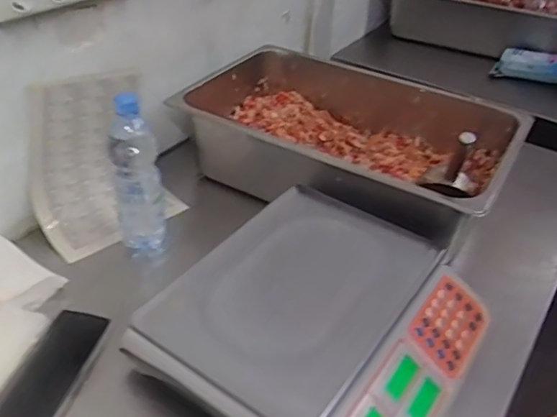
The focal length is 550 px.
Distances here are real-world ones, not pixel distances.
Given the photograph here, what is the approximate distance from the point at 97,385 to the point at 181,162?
46.5cm

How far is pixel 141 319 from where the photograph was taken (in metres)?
0.59

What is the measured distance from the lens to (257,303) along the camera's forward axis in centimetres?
61.4

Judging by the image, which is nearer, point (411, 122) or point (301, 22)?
point (411, 122)

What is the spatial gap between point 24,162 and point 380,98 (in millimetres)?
644

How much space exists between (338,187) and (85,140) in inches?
16.25

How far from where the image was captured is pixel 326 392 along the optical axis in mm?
532

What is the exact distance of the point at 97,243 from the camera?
842mm

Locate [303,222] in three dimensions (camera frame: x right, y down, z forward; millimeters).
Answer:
(34, 19, 739)

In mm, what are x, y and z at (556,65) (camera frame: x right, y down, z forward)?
(651, -336, 1280)

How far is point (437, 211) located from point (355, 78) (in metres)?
0.44

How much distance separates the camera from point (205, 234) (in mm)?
992

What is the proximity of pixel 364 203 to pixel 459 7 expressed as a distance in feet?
2.90

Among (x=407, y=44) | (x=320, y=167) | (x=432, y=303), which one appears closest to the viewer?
(x=432, y=303)

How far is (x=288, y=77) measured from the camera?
1138 millimetres

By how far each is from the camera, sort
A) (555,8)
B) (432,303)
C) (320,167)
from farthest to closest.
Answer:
(555,8), (320,167), (432,303)

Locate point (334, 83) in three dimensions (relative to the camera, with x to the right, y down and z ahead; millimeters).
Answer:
(113, -250, 1097)

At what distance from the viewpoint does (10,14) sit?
2.140 ft

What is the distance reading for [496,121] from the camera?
3.087 feet

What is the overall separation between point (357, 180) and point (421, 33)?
3.065 ft

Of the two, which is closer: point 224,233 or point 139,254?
point 139,254

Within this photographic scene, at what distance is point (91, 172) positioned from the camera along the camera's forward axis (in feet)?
2.97

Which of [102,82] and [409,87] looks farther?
[409,87]
